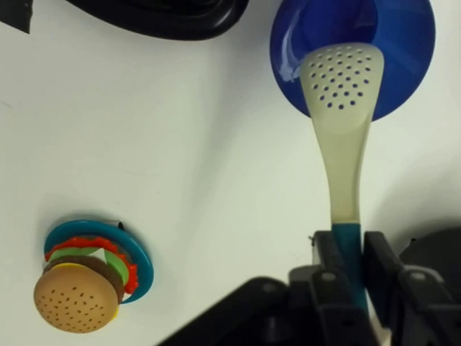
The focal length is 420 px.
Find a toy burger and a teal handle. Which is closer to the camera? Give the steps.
Toy burger: pixel (98, 276), depth ≈ 33.5 cm
Teal handle: pixel (348, 231), depth ≈ 17.1 cm
Comparison: 17.1 < 33.5
Answer: teal handle
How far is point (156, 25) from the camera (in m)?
0.25
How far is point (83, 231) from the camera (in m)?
0.36
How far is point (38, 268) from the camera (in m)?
0.40
